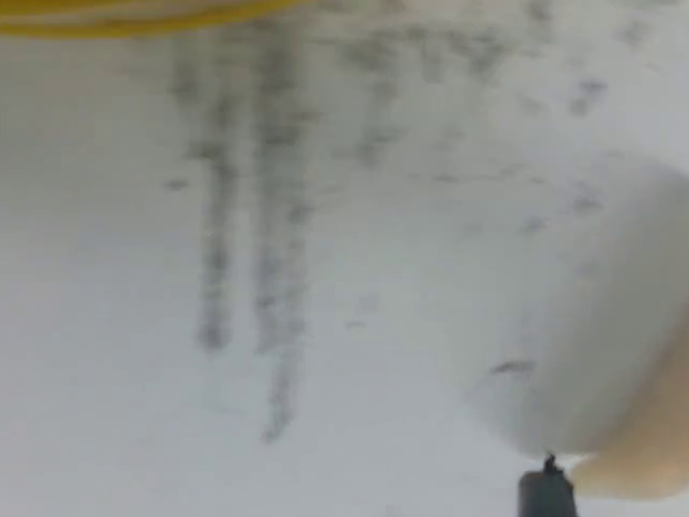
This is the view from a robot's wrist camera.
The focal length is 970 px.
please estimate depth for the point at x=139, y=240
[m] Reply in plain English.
The depth of the point at x=139, y=240 is 0.186 metres.
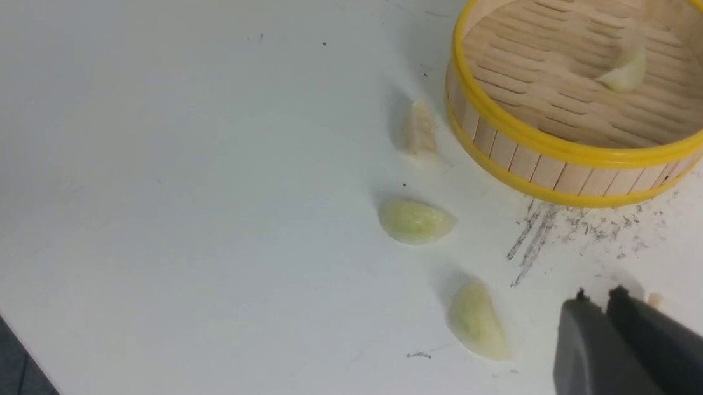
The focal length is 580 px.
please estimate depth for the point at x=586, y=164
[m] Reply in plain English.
The depth of the point at x=586, y=164 is 0.405 metres.
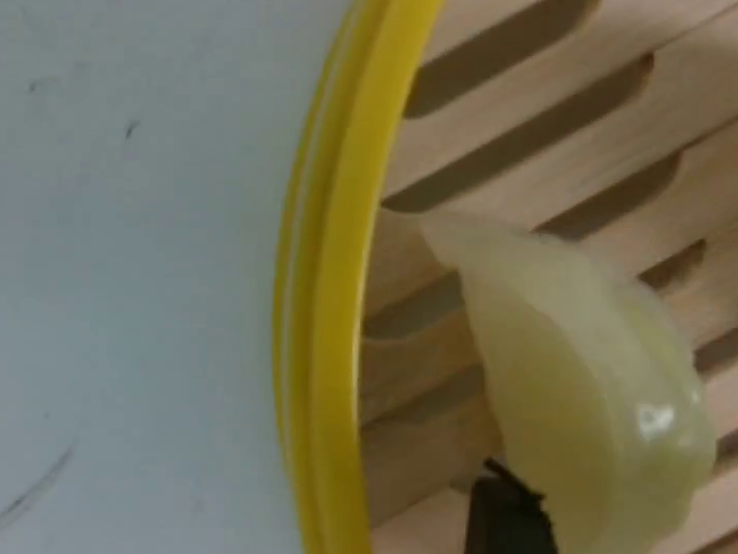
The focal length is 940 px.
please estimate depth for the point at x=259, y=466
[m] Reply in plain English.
The depth of the point at x=259, y=466 is 0.167 metres.
